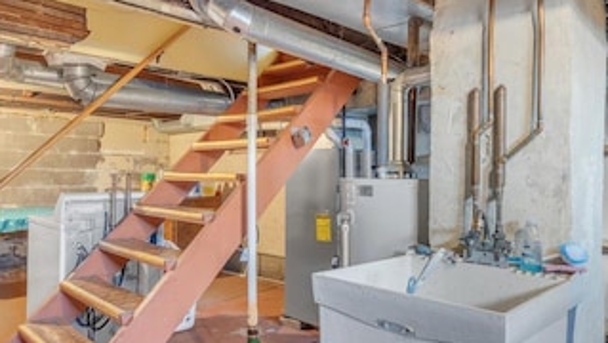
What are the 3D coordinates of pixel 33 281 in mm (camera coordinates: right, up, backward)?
(-1972, -801, -3465)

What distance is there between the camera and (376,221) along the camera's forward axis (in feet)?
10.1

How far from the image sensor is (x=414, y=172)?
151 inches

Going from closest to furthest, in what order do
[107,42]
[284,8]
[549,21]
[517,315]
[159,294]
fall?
[517,315]
[549,21]
[159,294]
[284,8]
[107,42]

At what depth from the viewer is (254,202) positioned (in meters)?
2.45

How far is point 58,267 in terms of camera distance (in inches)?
123

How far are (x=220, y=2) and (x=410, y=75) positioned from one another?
3.25ft

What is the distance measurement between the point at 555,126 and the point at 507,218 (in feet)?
1.16

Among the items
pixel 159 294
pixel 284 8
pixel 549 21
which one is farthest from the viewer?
pixel 284 8

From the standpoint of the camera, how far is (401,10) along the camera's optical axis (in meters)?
2.35

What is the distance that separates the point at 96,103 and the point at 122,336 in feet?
4.50

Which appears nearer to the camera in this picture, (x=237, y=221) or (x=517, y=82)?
(x=517, y=82)

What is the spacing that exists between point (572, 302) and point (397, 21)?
1540mm

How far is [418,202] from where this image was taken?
9.86 ft

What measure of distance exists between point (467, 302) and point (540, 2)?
1.08 metres

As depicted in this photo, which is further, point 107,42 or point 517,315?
point 107,42

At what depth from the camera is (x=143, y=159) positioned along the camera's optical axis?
6.99 m

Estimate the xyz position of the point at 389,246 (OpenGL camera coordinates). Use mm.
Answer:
(517, -466, -3013)

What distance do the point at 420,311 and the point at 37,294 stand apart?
10.2 ft

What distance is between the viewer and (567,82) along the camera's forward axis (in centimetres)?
169

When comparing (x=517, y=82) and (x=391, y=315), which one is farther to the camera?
(x=517, y=82)

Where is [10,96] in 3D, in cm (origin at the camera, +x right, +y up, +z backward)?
(-315, 80, -516)

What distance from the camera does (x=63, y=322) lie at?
2579 millimetres
